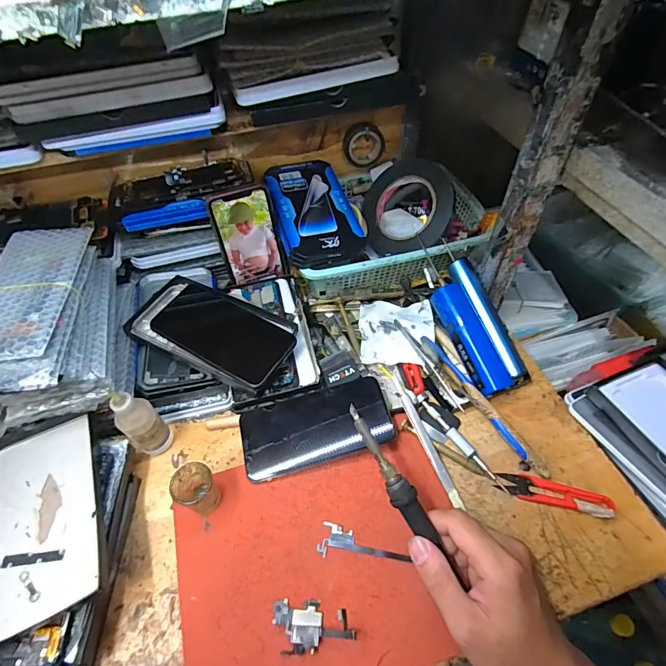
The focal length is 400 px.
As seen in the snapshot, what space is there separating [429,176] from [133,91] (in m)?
0.337

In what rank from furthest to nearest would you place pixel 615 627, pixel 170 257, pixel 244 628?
pixel 615 627 → pixel 170 257 → pixel 244 628

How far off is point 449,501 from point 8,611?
1.208 ft

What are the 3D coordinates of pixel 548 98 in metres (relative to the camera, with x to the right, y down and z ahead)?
(0.173, -0.188, 0.318)

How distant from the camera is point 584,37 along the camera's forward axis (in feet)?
0.910

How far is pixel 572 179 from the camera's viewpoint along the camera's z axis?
356 millimetres

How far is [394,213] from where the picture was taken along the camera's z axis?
0.570 meters

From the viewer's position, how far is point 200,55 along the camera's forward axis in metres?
0.367

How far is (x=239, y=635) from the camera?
0.318 m

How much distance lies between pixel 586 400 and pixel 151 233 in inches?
21.16

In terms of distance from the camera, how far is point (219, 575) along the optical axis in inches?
13.66

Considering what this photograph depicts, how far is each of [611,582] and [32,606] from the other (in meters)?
0.462

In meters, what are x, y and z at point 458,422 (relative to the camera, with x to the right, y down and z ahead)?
(0.137, 0.098, 0.432)

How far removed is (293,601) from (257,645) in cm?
3.9

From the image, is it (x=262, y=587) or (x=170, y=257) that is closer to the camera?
(x=262, y=587)

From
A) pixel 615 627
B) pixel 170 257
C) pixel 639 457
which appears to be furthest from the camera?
pixel 615 627

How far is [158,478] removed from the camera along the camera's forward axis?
1.332ft

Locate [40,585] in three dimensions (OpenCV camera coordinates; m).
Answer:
(-0.227, 0.197, 0.309)

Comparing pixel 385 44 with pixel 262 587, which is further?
pixel 385 44

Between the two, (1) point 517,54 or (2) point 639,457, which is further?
(1) point 517,54

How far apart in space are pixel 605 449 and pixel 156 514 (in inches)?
17.77

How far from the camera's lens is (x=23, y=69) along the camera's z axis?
1.121 ft

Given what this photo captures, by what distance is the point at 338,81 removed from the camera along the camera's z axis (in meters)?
0.415
